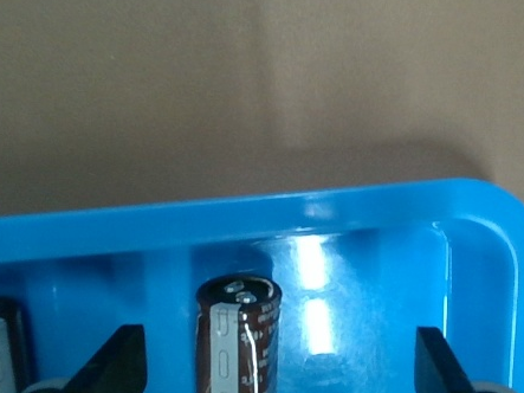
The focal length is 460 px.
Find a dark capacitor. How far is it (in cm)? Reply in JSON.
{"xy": [238, 365], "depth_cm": 15.1}
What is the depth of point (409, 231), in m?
0.183
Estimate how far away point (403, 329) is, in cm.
19.1
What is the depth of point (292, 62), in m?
0.165
